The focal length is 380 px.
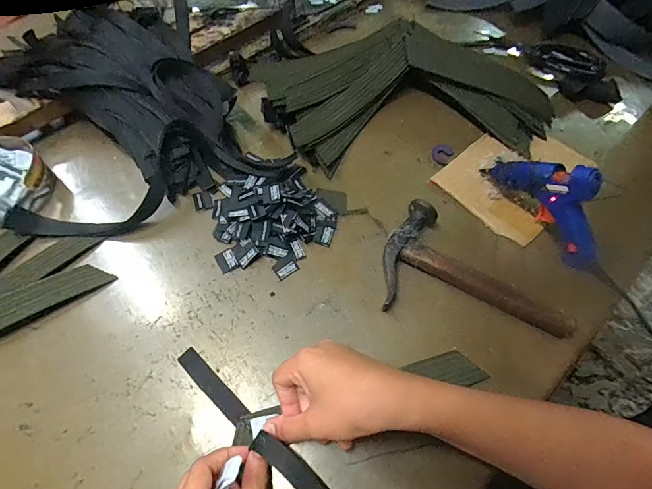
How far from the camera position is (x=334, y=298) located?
0.375m

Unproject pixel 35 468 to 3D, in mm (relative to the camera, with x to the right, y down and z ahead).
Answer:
(-229, 177, 296)

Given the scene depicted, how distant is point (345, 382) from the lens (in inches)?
10.50

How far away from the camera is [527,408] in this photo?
27.7 cm

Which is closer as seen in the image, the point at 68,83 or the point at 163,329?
the point at 163,329

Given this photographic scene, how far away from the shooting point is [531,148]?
1.555 ft

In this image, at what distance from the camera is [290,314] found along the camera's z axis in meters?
0.365

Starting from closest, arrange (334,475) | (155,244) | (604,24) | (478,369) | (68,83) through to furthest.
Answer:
(334,475) → (478,369) → (155,244) → (68,83) → (604,24)

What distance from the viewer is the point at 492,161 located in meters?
0.460

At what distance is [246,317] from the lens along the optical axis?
362 mm

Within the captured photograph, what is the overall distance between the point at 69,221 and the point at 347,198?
30.6 centimetres

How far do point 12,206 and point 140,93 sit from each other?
0.179 m

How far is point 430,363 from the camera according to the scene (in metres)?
0.352

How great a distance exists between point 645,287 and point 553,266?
20.3 cm

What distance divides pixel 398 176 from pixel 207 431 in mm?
337

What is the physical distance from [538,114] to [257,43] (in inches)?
15.54

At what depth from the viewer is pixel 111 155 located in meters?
0.458

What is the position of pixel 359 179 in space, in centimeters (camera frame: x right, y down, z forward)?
(4.1, -7.9, 45.8)

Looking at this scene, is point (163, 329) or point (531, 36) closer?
point (163, 329)

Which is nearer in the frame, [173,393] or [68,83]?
[173,393]

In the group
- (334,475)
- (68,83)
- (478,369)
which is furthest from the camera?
(68,83)

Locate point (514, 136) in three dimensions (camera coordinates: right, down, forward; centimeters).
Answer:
(23.8, -13.7, 47.4)

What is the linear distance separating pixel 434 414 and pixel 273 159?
0.330m
